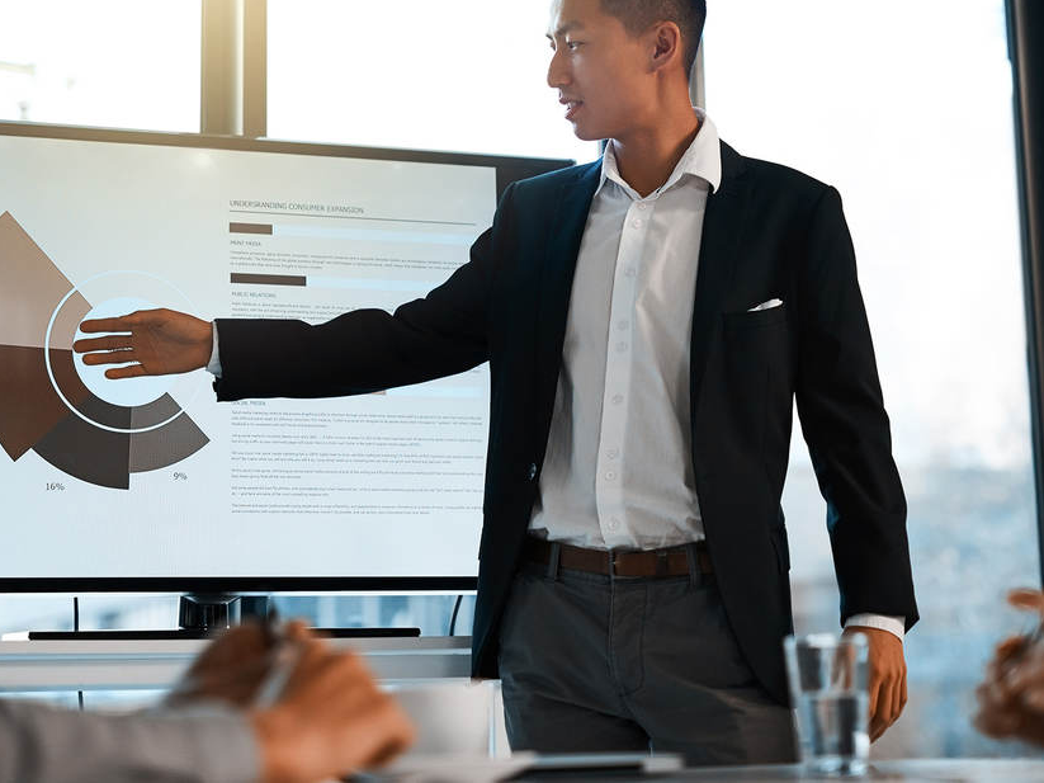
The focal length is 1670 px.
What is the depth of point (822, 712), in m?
1.330
